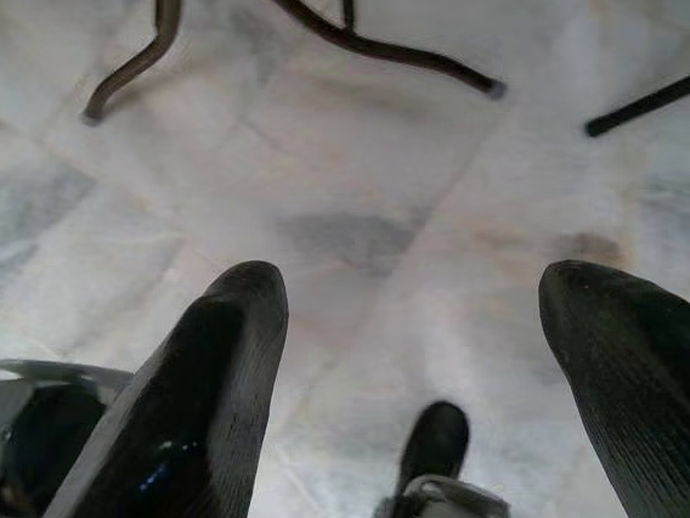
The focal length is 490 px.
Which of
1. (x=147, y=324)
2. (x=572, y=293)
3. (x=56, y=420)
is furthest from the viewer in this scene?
(x=147, y=324)

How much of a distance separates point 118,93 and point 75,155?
0.405 ft

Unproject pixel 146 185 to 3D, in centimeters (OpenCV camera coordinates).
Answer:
(-30.4, -11.2, 75.6)

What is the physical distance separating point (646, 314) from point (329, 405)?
60.7 centimetres

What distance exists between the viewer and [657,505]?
65 mm

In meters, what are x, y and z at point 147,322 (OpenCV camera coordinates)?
(-0.278, 0.090, 0.700)

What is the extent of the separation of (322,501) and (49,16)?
2.981 ft

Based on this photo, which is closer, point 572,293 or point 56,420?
point 572,293

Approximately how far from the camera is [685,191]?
64.8 centimetres

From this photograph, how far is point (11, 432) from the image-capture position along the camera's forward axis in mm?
302

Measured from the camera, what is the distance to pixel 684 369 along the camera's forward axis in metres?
0.061

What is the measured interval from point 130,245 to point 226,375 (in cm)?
73.5

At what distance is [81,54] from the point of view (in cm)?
83.7

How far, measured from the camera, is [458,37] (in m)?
0.780

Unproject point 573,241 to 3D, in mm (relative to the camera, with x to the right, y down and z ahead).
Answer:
(300, -23, 642)

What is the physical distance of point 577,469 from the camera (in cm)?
60.2

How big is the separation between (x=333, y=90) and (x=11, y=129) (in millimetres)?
551

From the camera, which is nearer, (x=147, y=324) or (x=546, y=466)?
(x=546, y=466)

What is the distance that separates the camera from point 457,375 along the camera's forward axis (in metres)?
0.633

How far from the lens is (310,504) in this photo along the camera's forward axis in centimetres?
62.8

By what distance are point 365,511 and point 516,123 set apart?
0.558 metres

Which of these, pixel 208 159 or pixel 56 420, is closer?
pixel 56 420

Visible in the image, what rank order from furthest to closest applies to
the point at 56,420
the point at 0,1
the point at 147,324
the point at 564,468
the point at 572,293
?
the point at 0,1
the point at 147,324
the point at 564,468
the point at 56,420
the point at 572,293
